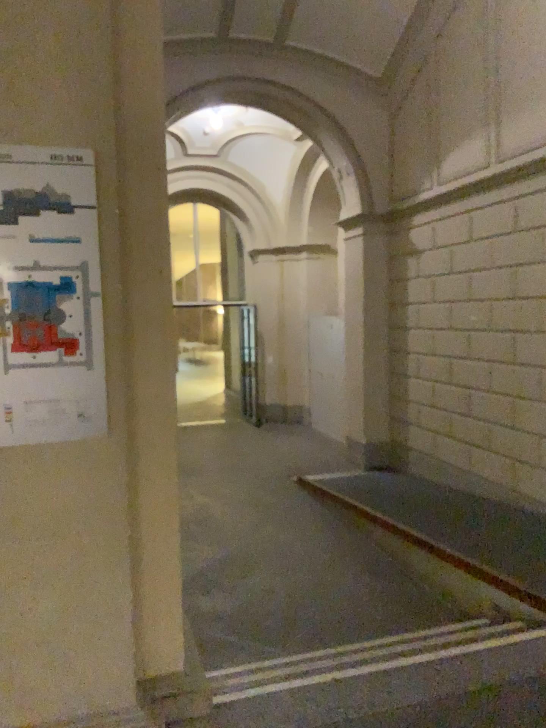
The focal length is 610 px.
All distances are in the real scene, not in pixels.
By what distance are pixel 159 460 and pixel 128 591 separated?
439 millimetres

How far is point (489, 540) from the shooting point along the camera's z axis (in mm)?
4387

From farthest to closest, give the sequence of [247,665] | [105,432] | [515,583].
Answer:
[515,583], [247,665], [105,432]

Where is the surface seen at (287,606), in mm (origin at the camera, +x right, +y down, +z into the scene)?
(88, 1636, 4125)

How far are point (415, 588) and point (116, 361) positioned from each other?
3156 mm

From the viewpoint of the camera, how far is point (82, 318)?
1.92 meters

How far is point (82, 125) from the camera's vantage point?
74.2 inches

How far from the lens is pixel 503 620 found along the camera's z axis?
11.0ft

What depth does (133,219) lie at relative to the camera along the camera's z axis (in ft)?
6.86

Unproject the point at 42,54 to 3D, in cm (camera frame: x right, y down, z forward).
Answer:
(-69, -92, 184)

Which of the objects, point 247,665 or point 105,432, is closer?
point 105,432

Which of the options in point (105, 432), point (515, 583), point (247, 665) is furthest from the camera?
point (515, 583)

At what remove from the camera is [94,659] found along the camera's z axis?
6.61ft

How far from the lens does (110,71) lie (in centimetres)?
197

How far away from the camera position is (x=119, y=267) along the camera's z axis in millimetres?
2031

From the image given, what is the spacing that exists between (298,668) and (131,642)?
1.04m

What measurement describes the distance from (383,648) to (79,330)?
7.28 feet

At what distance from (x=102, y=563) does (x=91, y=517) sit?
0.52ft

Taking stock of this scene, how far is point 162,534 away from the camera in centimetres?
218

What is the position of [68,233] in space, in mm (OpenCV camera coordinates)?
(-632, -395, 1887)

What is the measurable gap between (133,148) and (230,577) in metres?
3.50

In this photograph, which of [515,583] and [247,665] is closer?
[247,665]
